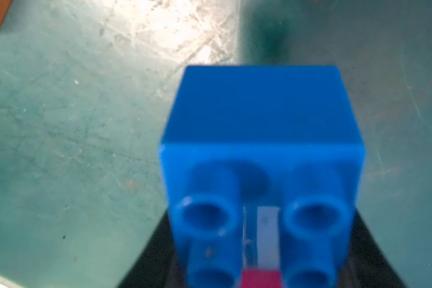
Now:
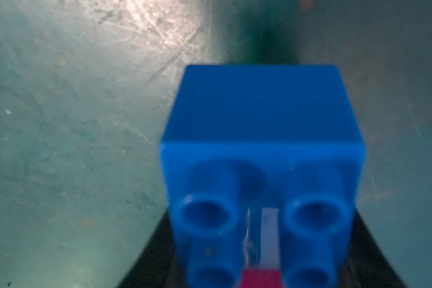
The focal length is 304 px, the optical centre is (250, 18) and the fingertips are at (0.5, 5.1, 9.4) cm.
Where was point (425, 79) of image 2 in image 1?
[422, 64]
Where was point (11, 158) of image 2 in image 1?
[76, 122]
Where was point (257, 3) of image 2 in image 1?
out of view
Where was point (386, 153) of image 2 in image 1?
[390, 131]
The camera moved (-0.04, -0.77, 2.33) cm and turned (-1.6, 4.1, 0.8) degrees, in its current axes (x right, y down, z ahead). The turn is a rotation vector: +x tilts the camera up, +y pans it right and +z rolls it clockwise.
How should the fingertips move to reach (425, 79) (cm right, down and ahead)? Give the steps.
Same point in image 1: (422, 64)
Lens distortion: small
Corrected for the turn = (422, 64) rotated by (1.6, -4.1, -0.8) degrees = (394, 52)
Shift in x = 394 - 425 = -31 px
Pixels from centre = 394 - 250 = 144 px
Depth = (focal length × move right - pixels from centre × move ahead) / shift = (304 × (-0.04) - 144 × 2.33) / (-31) = (-12.16 - 335.52) / (-31) = -347.68 / (-31) = 11.2 cm
Right of the camera ≈ 6.4 cm
Down from the camera ≈ 2.1 cm
From the fingertips = (right, down, depth) - fingertips = (6.4, 2.1, 11.2) - (0.5, 5.1, 9.4) = (5.9, -3.0, 1.8) cm
Between the fingers? no
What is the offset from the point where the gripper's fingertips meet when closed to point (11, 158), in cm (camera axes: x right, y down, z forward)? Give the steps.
Same point in image 1: (76, 122)
Lens distortion: small
Corrected for the turn = (76, 122) rotated by (1.6, -4.1, -0.8) degrees = (49, 120)
Shift in x = 49 - 11 = 38 px
Pixels from centre = 49 - 250 = -201 px
Depth = (focal length × move right - pixels from centre × move ahead) / shift = (304 × (-0.04) - (-201) × 2.33) / 38 = (-12.16 - (-468.33)) / 38 = 456.17 / 38 = 12.0 cm
Right of the camera ≈ -9.5 cm
Down from the camera ≈ 5.2 cm
From the fingertips = (right, down, depth) - fingertips = (-9.5, 5.2, 12.0) - (0.5, 5.1, 9.4) = (-10.0, 0.1, 2.6) cm
Between the fingers? no
